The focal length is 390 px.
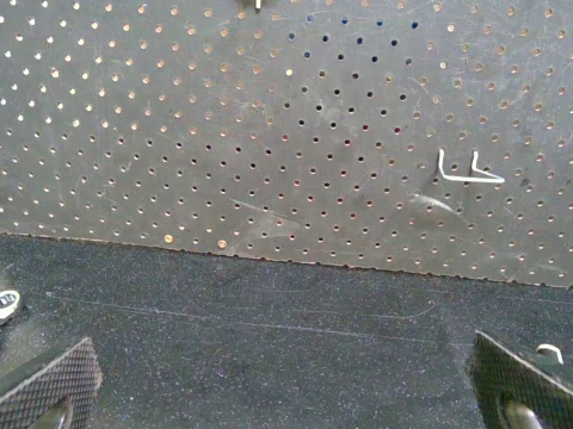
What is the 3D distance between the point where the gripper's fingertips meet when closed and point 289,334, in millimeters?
207

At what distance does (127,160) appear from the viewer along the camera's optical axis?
34.3cm

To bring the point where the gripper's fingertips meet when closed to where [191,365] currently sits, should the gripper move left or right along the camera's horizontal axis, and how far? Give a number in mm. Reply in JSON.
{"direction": "left", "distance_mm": 63}

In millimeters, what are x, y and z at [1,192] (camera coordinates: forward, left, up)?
(363, 276, 21)

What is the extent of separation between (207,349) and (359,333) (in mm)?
116

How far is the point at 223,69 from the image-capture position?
1.011ft

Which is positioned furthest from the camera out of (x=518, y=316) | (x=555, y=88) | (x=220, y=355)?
(x=518, y=316)

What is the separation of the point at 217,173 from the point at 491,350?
28.5cm

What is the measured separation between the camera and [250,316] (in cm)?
30.9

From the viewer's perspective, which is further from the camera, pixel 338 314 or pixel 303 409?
pixel 338 314

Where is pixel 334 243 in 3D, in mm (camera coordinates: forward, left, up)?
(362, -45, -27)

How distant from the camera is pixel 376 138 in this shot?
0.321m

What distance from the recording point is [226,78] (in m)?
0.310

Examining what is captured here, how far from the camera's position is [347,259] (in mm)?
367

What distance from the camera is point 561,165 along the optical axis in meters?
0.318

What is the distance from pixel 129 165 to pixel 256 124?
122mm

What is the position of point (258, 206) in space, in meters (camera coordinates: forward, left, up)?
(0.353, 0.026, 0.007)

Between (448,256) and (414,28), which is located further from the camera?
(448,256)

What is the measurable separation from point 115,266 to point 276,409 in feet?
0.657

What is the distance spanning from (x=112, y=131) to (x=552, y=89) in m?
0.356

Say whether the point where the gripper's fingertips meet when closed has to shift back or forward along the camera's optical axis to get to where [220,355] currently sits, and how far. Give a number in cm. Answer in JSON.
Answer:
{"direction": "forward", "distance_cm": 17.8}

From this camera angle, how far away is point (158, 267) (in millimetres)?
352

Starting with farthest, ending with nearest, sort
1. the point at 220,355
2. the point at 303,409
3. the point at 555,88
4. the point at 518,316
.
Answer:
the point at 518,316, the point at 555,88, the point at 220,355, the point at 303,409

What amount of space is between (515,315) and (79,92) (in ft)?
1.349

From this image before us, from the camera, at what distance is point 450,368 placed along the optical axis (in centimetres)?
27.5

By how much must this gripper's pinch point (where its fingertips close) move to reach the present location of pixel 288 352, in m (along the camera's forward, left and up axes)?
(0.184, -0.004, -0.064)

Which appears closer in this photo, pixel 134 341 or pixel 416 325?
pixel 134 341
